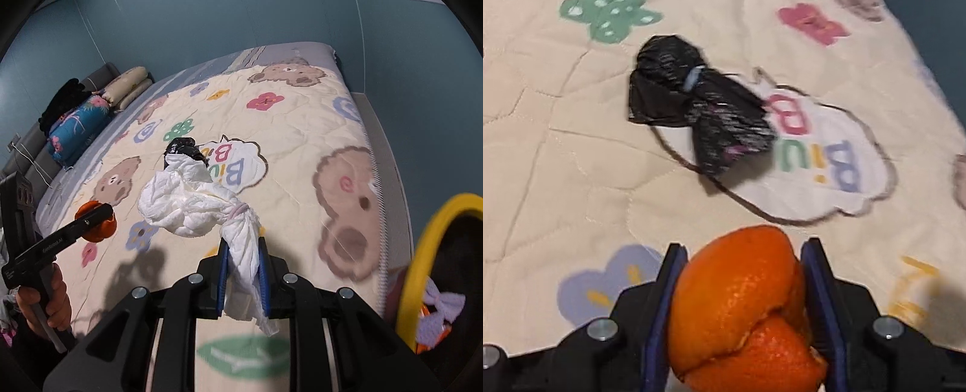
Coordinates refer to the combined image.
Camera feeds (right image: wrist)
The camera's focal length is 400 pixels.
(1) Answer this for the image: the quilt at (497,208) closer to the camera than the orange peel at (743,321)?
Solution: no
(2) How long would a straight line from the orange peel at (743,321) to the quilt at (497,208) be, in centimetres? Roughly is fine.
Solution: 18
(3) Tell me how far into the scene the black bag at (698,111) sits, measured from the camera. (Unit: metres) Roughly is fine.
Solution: 0.26
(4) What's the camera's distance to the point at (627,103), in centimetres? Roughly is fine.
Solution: 27
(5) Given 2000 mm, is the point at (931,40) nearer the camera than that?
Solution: yes
